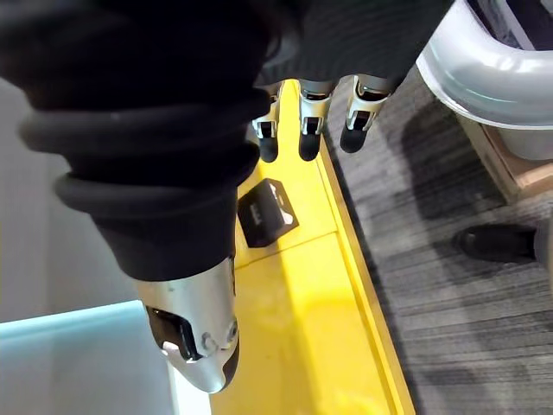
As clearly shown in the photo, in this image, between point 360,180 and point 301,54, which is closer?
point 301,54

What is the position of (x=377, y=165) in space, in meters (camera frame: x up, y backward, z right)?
(0.126, -0.635, 0.260)

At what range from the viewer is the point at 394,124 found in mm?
615

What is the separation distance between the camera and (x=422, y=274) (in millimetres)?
559

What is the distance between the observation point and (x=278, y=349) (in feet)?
1.640

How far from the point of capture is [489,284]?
492mm

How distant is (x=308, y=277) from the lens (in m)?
0.474

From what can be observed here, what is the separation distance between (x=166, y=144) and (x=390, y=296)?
2.131 ft

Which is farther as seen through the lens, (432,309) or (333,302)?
(432,309)

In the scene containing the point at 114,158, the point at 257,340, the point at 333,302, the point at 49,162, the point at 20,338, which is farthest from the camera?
the point at 49,162

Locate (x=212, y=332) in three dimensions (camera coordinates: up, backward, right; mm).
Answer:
(-27, -62, -13)

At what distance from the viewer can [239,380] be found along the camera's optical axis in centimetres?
55.3

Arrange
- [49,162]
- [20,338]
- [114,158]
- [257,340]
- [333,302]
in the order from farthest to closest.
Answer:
[49,162] > [20,338] > [257,340] > [333,302] > [114,158]

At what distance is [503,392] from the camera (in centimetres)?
46.6

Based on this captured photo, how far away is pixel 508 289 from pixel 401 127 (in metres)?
0.386

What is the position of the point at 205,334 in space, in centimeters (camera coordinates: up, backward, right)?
(-2.7, -6.0, -1.5)

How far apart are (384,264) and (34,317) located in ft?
2.857

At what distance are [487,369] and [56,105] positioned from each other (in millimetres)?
692

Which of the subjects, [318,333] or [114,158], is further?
[318,333]

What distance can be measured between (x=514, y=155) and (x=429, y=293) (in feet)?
1.096

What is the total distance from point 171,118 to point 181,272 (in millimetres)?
30

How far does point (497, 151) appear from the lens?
0.327 m

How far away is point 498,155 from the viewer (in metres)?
0.329
